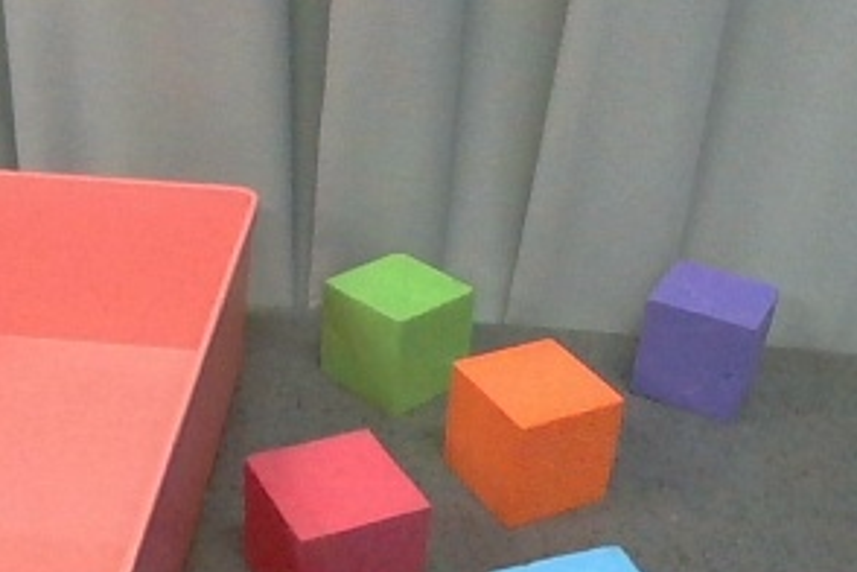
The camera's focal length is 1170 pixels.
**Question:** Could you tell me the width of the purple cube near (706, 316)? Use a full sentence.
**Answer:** The width across the purple cube near (706, 316) works out to 64 mm.

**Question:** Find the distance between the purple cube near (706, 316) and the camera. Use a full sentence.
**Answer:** The camera is separated from the purple cube near (706, 316) by 628 mm.

